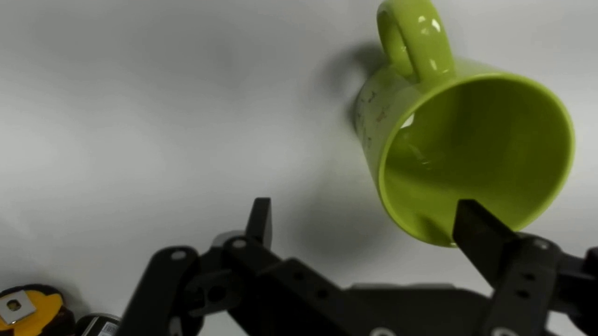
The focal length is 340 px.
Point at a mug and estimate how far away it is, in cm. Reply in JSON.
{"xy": [464, 126], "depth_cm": 21.4}
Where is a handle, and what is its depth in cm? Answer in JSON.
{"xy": [416, 45], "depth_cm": 14.3}
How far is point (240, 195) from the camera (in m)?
0.266
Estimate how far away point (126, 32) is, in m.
0.217
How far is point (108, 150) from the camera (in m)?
0.252
